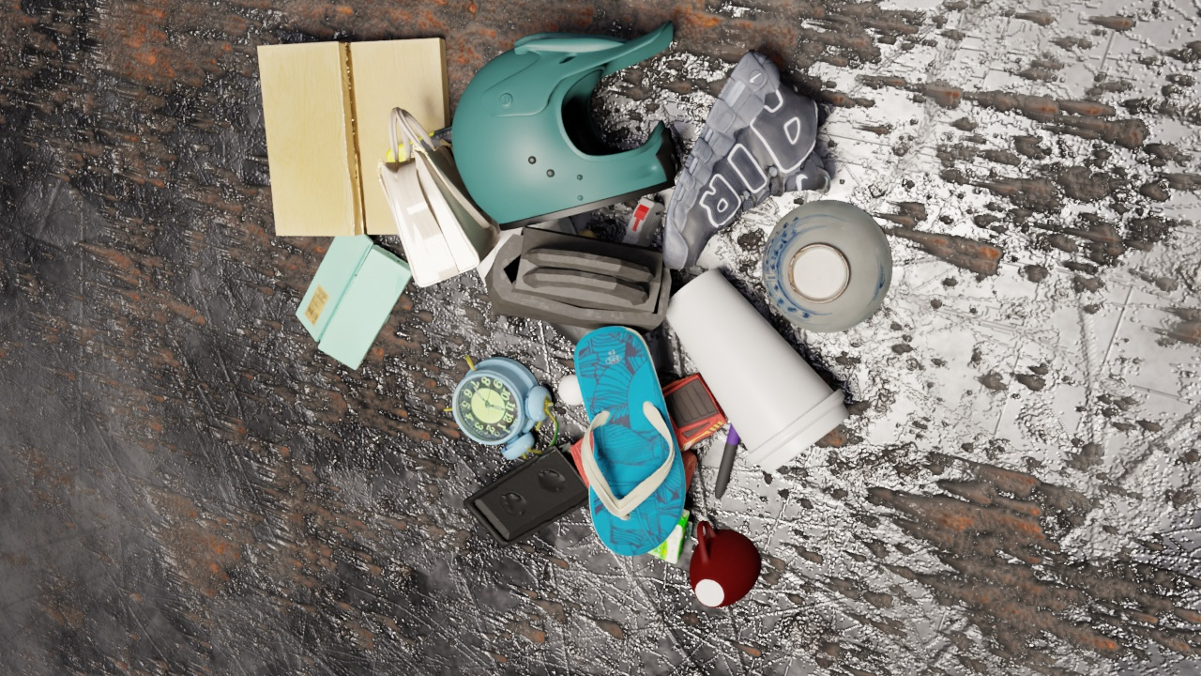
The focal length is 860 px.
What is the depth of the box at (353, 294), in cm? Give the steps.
Edges: (379, 246), (320, 350)
Physical span across the view ≈ 17.1 cm
Span in the image = √((379 − 320)² + (350 − 246)²) = 120 px
Depth = focal length × physical span ÷ span in the image = 860 × 17.1 ÷ 120 = 122.6 cm
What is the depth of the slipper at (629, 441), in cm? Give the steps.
Edges: (606, 326), (647, 554)
Physical span across the view ≈ 26.3 cm
Span in the image = √((647 − 606)² + (554 − 326)²) = 232 px
Depth = focal length × physical span ÷ span in the image = 860 × 26.3 ÷ 232 = 97.5 cm
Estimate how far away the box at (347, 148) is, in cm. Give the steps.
Edges: (352, 42), (352, 235)
Physical span across the view ≈ 25.5 cm
Span in the image = 235 − 42 = 193 px
Depth = focal length × physical span ÷ span in the image = 860 × 25.5 ÷ 193 = 113.6 cm
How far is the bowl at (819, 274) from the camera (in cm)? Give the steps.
Edges: (827, 199), (827, 332)
Physical span across the view ≈ 14.7 cm
Span in the image = 332 − 199 = 133 px
Depth = focal length × physical span ÷ span in the image = 860 × 14.7 ÷ 133 = 95.1 cm
